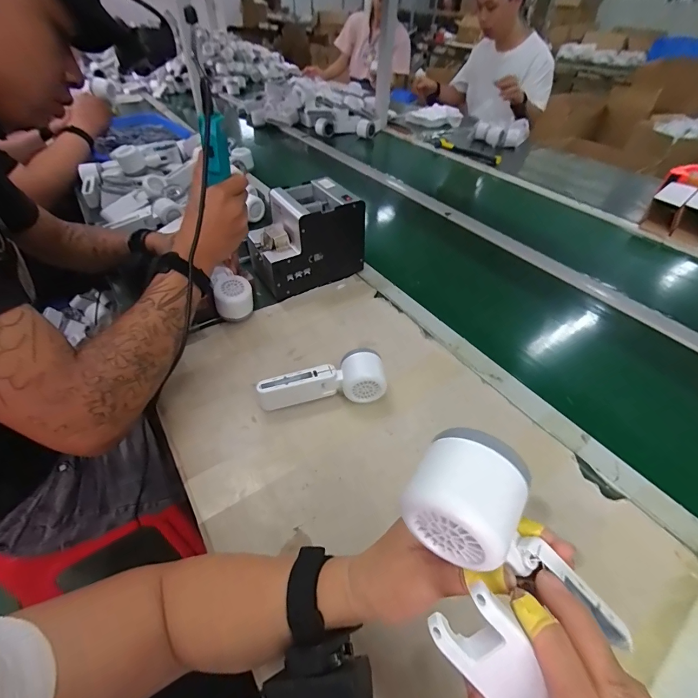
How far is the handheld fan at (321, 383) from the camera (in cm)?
50.9
